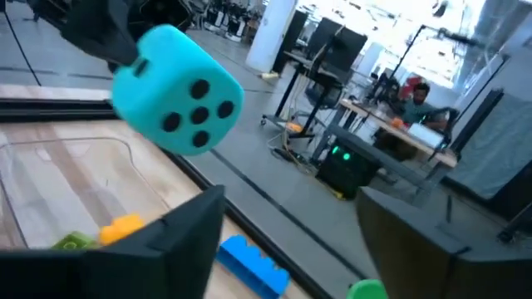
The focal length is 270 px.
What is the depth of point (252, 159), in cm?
293.4
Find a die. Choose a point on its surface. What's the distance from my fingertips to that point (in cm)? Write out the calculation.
Where the fingertips would meet: pixel (292, 196), depth ≈ 10.9 cm
Die: pixel (178, 95), depth ≈ 20.4 cm
Forward = object depth − fingertip depth = 20.4 − 10.9 = 9.5 cm
Right of the fingertips ≈ -7.7 cm
Down from the fingertips ≈ -5.9 cm
Total distance = √(forward² + right² + down²) = √(9.5² + (-7.7)² + (-5.9)²) = 13.6 cm
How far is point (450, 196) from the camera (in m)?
4.537
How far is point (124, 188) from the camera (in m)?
0.528
